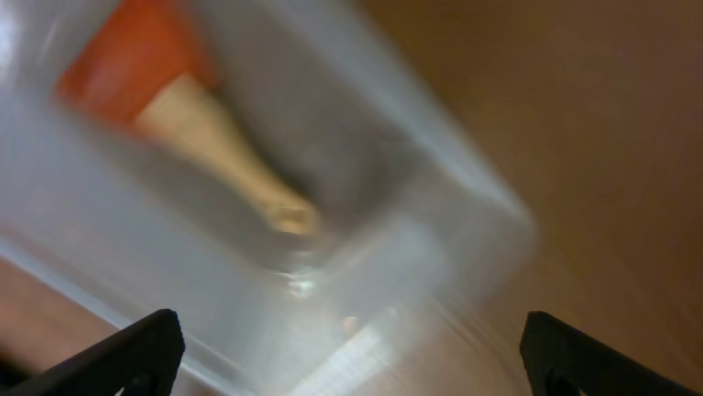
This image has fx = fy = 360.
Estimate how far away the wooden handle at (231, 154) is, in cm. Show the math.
Physical size ≈ 13.6 cm
Edge pixels: (157, 94), (317, 225)
Apparent size = √((317 - 157)² + (225 - 94)²) = 207 px
Depth = focal length × physical size / apparent size = 360 × 13.6 / 207 = 23.7 cm
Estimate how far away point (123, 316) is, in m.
0.299
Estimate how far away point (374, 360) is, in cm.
31.5
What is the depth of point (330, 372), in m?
0.320
